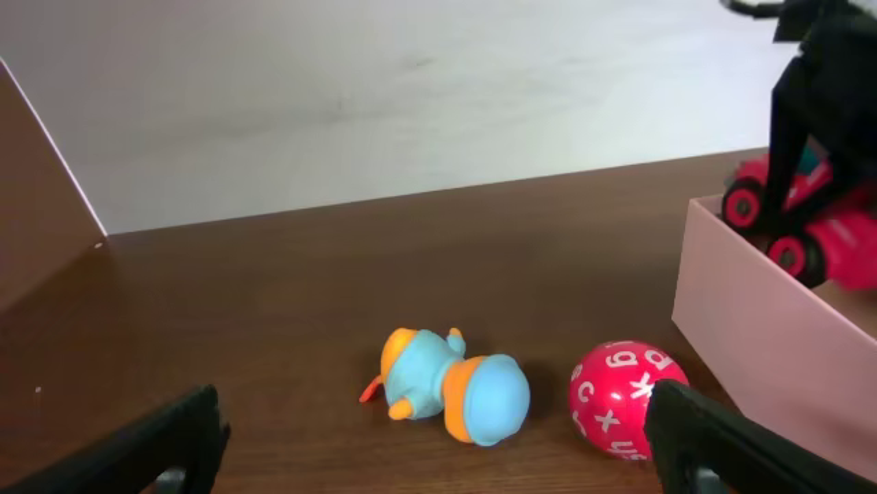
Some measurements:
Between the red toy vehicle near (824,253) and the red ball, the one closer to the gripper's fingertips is the red ball.
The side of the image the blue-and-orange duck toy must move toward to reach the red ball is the right.
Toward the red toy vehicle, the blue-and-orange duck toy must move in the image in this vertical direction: up.
